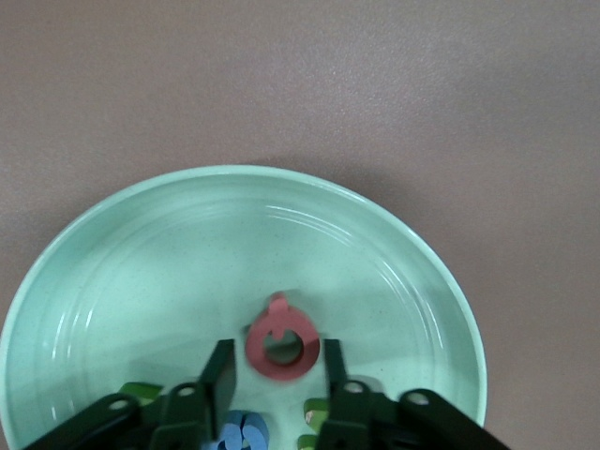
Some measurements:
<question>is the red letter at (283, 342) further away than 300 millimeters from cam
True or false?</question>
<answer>false</answer>
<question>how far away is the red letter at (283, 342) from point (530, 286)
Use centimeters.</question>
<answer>11.5 centimeters</answer>
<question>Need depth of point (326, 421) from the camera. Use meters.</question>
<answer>0.093 meters</answer>
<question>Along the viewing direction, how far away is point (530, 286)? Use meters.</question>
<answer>0.164 meters</answer>
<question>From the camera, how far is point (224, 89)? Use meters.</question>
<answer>0.147 meters</answer>
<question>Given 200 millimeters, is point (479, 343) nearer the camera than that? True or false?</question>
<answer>true</answer>
